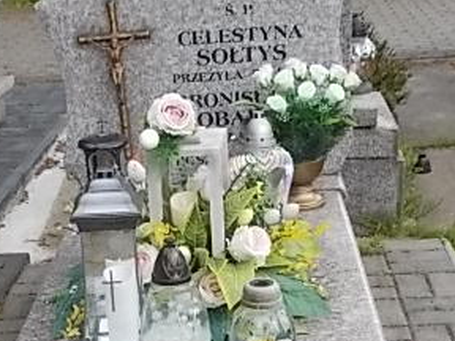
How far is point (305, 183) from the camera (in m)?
3.168
